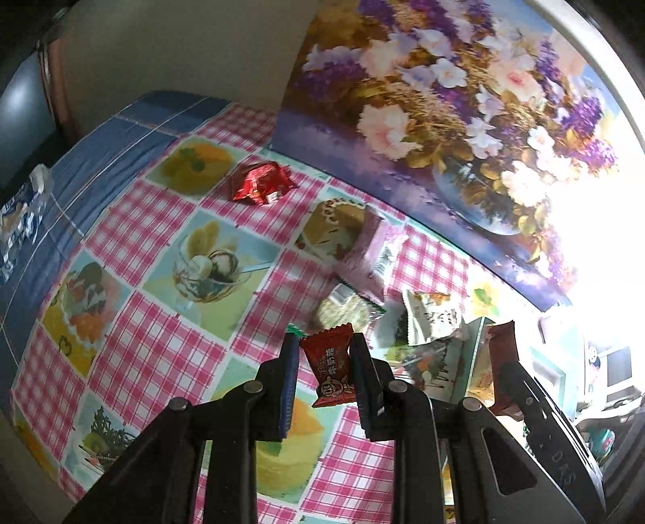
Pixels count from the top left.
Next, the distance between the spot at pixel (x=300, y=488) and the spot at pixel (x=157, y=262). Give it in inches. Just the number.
10.7

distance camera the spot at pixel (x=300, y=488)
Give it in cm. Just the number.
16.5

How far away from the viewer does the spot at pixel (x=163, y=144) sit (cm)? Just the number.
30.0

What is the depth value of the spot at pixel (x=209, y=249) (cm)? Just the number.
24.7

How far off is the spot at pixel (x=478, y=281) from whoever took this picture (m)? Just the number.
0.322

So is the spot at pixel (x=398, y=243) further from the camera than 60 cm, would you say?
nope

